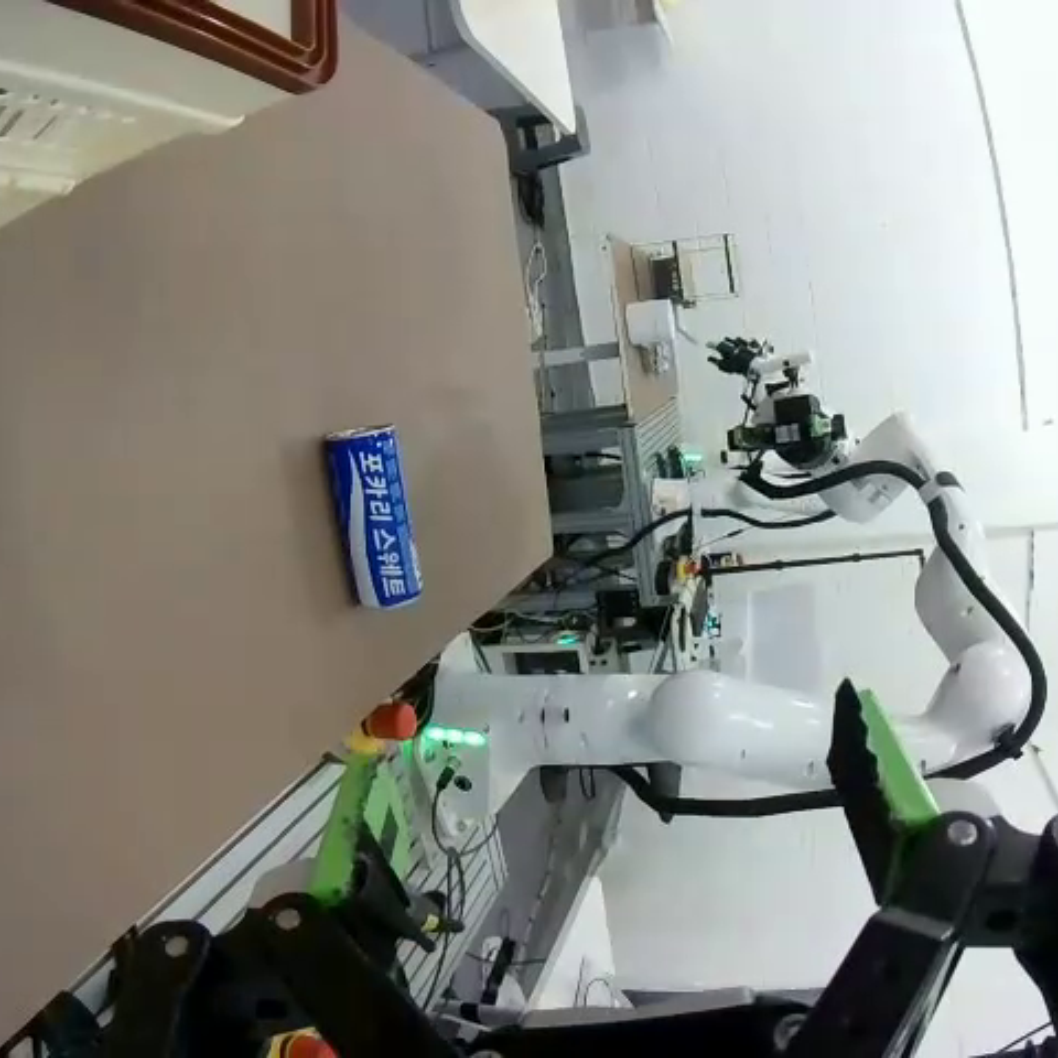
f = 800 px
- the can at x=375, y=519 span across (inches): 2.1
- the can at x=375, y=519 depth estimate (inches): 22.3
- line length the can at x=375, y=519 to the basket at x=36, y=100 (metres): 0.417
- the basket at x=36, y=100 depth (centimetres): 16.4
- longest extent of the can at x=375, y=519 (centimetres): 13.4
